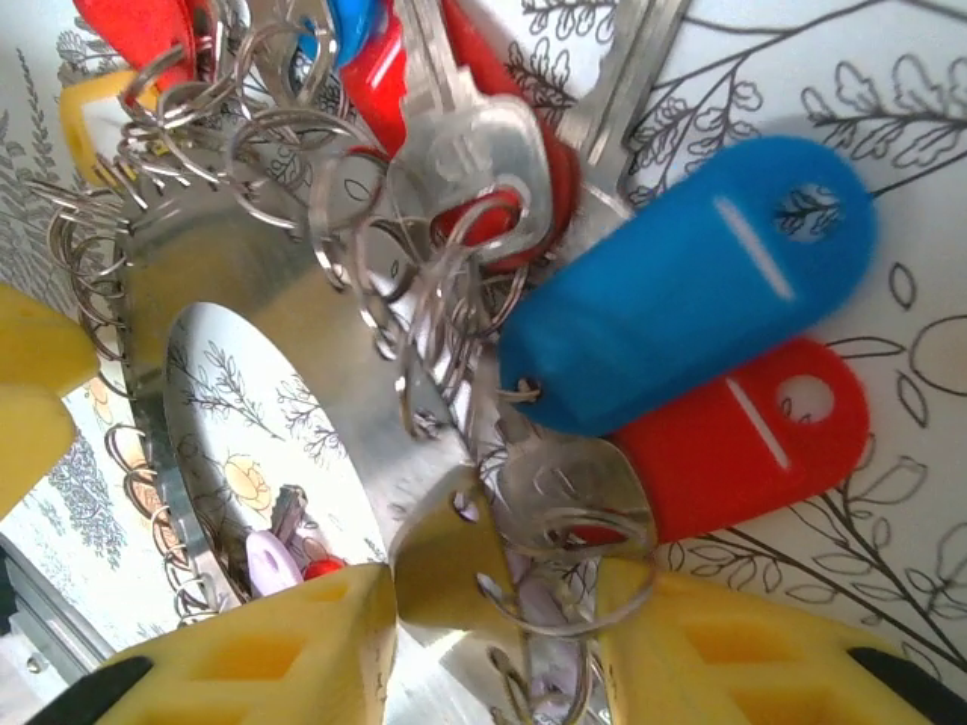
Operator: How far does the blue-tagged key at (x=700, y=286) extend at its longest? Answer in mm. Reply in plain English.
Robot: close to 45 mm
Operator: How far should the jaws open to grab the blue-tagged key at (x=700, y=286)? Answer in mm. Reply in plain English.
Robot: My estimate is 21 mm.
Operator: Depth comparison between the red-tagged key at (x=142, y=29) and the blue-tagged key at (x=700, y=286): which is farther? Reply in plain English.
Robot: Probably the red-tagged key.
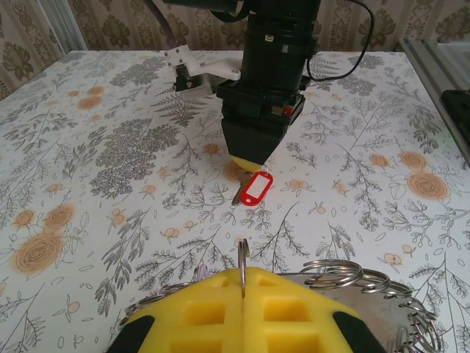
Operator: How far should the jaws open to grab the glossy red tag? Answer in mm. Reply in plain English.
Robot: My estimate is 22 mm.
